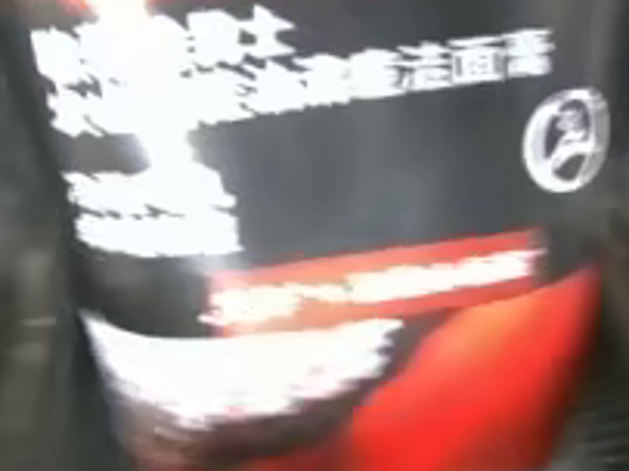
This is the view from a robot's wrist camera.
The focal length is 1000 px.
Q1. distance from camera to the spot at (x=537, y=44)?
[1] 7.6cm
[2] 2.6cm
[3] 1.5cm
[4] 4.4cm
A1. [1]

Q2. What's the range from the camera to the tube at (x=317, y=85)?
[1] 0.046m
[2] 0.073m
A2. [2]

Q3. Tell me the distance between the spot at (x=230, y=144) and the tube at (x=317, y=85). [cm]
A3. 0.8cm

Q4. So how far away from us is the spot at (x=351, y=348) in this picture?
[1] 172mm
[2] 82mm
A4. [2]

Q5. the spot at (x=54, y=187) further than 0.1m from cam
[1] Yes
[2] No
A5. [2]

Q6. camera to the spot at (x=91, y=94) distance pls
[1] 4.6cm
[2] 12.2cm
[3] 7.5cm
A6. [3]

